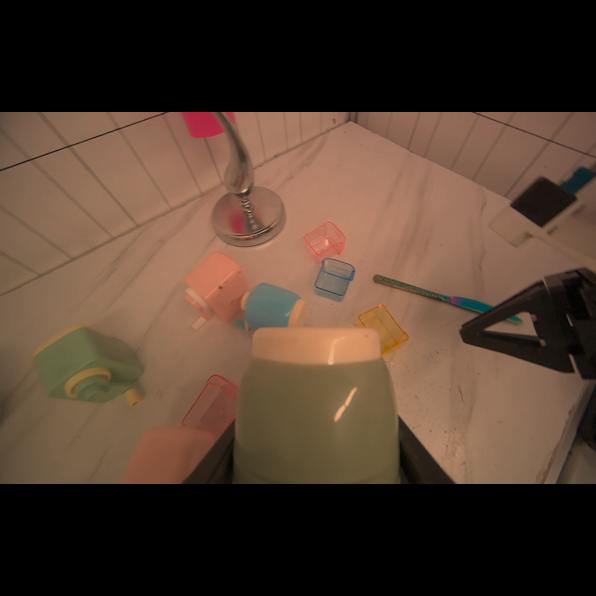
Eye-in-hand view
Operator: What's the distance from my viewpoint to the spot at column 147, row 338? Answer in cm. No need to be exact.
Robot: 31 cm
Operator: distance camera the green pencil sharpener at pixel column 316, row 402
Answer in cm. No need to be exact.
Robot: 5 cm
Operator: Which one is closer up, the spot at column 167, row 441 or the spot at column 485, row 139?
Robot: the spot at column 167, row 441
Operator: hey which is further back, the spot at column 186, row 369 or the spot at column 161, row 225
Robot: the spot at column 161, row 225
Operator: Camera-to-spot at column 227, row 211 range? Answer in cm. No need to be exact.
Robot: 41 cm
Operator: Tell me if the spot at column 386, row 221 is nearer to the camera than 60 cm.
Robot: yes
